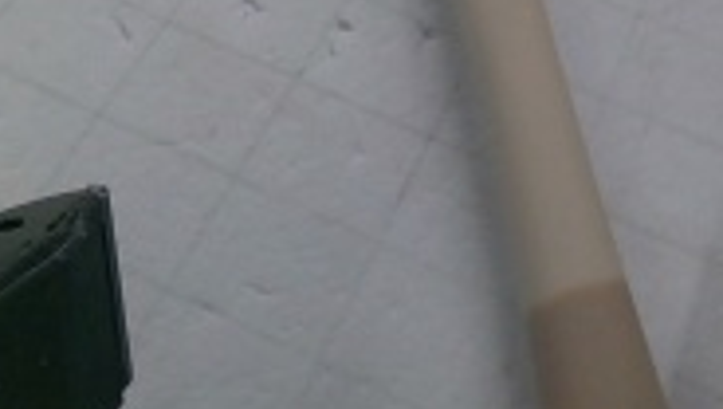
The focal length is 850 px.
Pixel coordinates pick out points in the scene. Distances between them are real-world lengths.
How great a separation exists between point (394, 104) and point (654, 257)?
47 mm

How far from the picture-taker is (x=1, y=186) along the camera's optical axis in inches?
5.02

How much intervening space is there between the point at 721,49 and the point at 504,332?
0.07 meters

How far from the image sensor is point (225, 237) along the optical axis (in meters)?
0.12

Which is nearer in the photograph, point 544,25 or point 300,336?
point 300,336

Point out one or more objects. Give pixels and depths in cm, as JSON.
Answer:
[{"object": "ladle handle", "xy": [552, 277], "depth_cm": 11.9}]

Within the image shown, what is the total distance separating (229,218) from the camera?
0.13m

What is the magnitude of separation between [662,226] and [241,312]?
0.06 metres

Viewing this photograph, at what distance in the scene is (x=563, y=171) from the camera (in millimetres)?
126

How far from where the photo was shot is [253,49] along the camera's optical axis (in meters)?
0.14

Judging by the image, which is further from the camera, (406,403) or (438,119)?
(438,119)

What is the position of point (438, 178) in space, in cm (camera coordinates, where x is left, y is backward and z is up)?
(-1.2, -13.0, 0.4)

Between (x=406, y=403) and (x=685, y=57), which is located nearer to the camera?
(x=406, y=403)

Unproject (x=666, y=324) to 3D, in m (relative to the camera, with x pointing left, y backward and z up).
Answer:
(-0.044, -0.121, -0.017)

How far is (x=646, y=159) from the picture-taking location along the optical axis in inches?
5.25

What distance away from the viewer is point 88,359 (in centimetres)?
8.6

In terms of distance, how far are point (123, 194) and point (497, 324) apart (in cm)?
5.7

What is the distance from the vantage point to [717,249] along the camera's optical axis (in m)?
0.13
